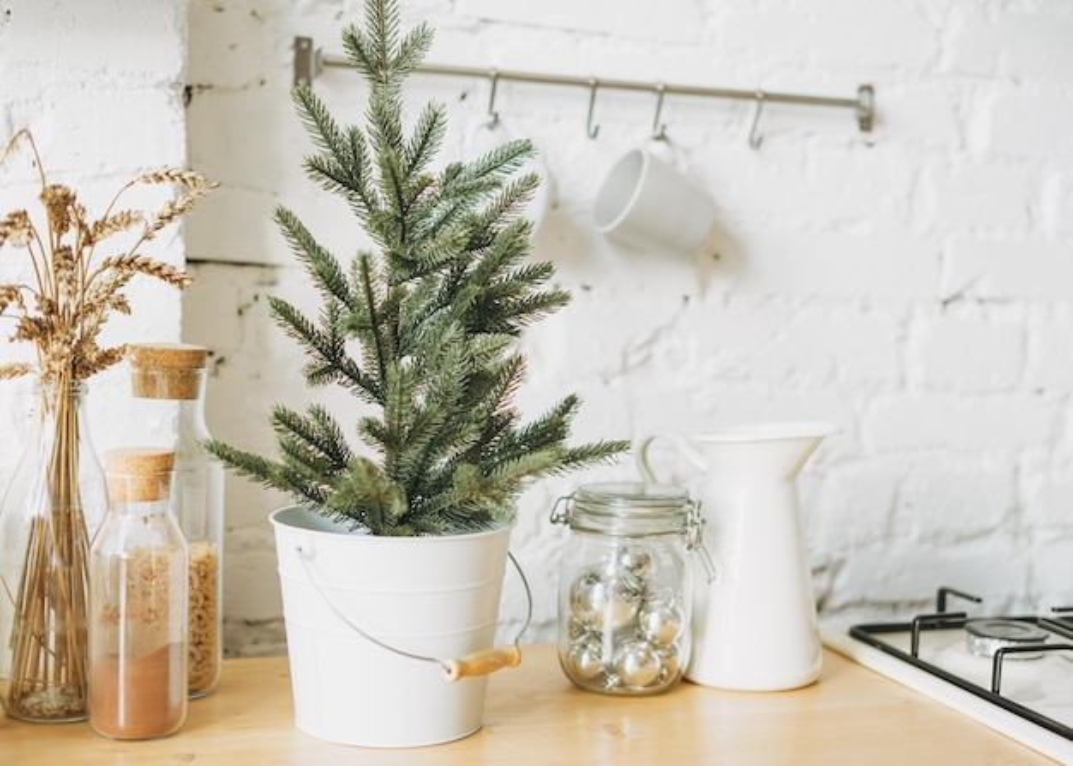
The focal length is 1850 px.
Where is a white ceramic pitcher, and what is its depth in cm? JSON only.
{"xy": [751, 557], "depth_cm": 143.9}
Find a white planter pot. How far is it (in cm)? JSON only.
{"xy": [391, 614], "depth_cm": 126.7}
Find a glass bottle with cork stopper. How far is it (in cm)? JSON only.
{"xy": [194, 487], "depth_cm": 136.7}
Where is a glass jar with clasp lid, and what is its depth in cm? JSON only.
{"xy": [626, 586], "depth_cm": 141.9}
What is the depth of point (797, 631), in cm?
144.0
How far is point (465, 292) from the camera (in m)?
1.287
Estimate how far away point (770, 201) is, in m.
1.675
